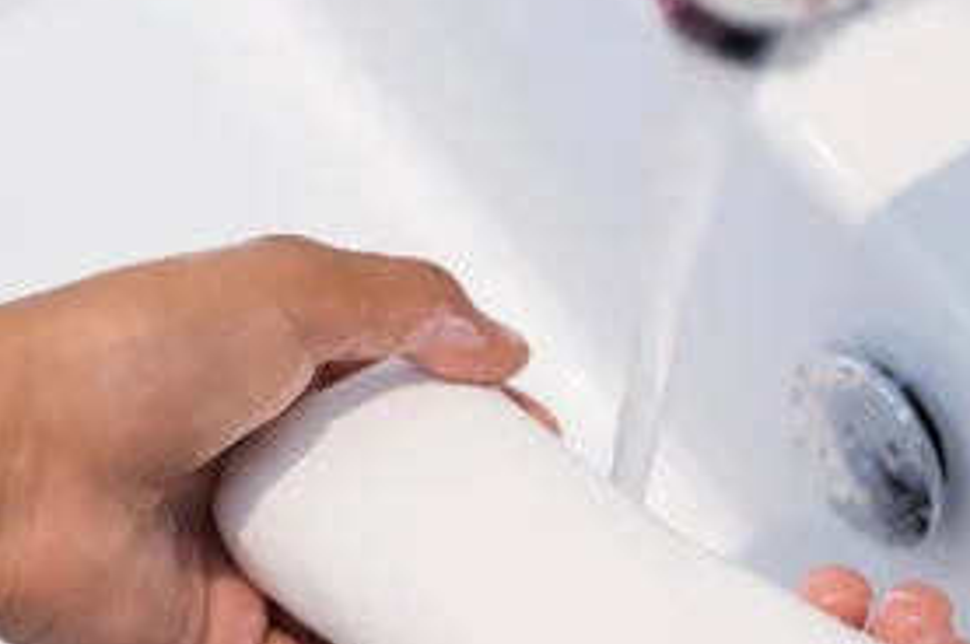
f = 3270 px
Prompt: distance camera the white soap bar
Give it in meters. Digits only.
Response: 0.425

Prompt: Give the depth of the drain cover relative to the camera. Give it in meters. Digits only.
Response: 0.477

Prompt: How much is the distance from the drain cover at pixel (870, 449) to the spot at (950, 162) (meters)? Digits only.
Response: 0.044

Prompt: What distance is the spot at (618, 561) from the camera at (meters)? Digits only.
Response: 0.428

